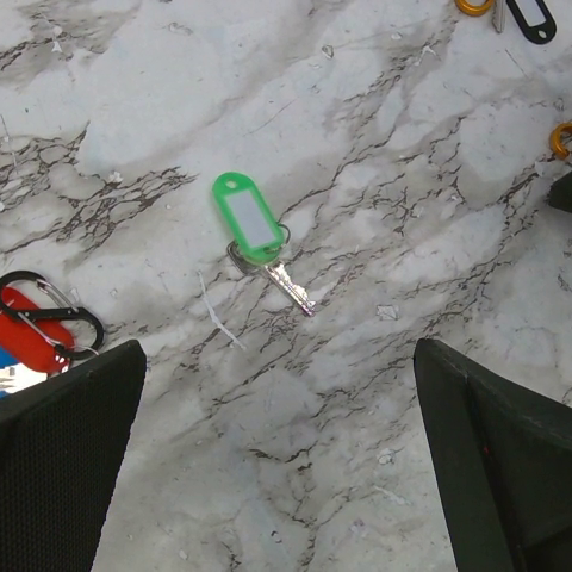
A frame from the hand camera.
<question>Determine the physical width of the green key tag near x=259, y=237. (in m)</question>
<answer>0.022 m</answer>
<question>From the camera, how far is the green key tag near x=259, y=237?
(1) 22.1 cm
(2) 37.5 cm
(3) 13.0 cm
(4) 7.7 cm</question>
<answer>1</answer>
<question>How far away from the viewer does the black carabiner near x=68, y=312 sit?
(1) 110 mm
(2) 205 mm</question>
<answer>2</answer>
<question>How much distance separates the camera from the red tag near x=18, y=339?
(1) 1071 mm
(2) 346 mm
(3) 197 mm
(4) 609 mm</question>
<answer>3</answer>
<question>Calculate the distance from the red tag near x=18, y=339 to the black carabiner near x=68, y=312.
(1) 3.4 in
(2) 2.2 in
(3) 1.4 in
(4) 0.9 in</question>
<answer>4</answer>
